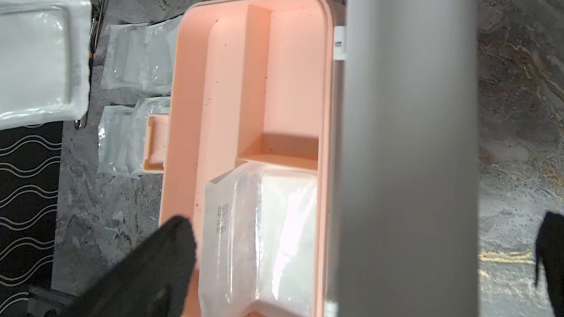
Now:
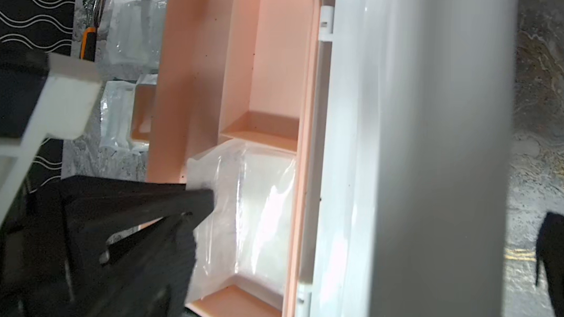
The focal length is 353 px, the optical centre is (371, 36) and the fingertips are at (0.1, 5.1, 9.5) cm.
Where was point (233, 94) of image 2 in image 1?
[248, 118]
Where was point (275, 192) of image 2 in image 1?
[295, 213]
